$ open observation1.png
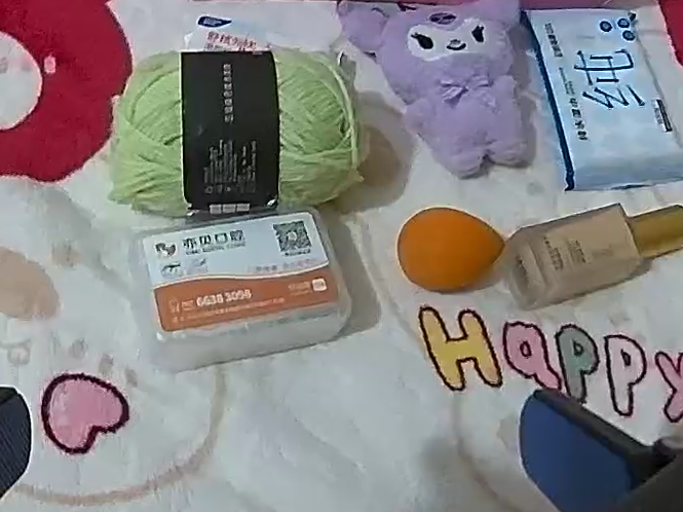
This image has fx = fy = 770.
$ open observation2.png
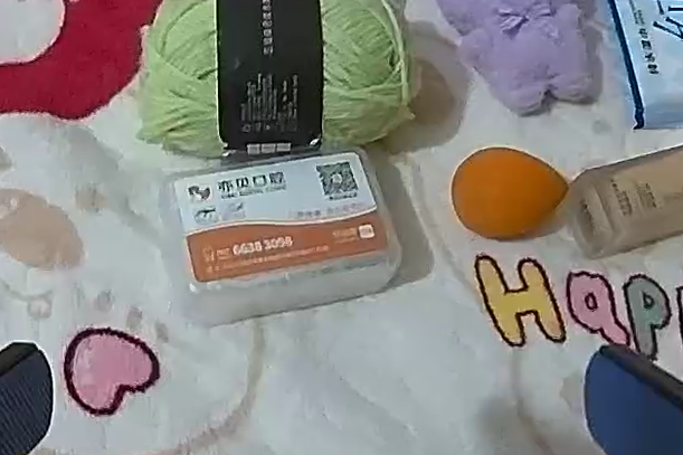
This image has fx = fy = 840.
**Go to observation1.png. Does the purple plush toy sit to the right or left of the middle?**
Right

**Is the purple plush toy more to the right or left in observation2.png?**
Right

